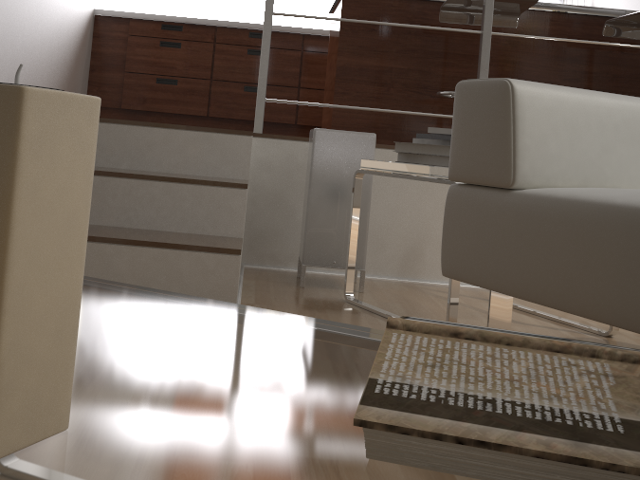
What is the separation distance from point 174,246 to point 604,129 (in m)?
1.03

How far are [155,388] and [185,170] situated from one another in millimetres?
2032

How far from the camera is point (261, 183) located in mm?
2813

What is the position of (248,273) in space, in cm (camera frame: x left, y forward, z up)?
(23, 270, -10)

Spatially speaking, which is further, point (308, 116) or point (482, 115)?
point (308, 116)

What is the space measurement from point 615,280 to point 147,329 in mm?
839

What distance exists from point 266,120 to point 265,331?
5.06 meters

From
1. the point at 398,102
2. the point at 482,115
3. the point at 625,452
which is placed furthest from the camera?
the point at 398,102

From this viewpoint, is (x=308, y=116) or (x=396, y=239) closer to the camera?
(x=396, y=239)

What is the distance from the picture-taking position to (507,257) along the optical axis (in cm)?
152

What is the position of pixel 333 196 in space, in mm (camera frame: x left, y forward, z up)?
(-40, 2517, 131)

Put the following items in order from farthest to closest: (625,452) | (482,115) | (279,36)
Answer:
(279,36), (482,115), (625,452)

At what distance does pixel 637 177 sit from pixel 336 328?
3.50ft

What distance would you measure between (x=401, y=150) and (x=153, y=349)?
168 cm

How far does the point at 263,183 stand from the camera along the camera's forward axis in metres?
2.81

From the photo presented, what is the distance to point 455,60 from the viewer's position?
161 inches

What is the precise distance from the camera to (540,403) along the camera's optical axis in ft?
1.55

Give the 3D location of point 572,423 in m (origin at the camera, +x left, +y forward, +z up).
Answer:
(-0.13, 0.45, -0.09)

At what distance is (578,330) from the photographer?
232cm

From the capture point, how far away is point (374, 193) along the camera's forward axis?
284 cm

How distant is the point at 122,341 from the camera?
67 centimetres

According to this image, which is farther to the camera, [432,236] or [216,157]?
[432,236]

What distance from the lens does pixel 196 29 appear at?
18.4 feet
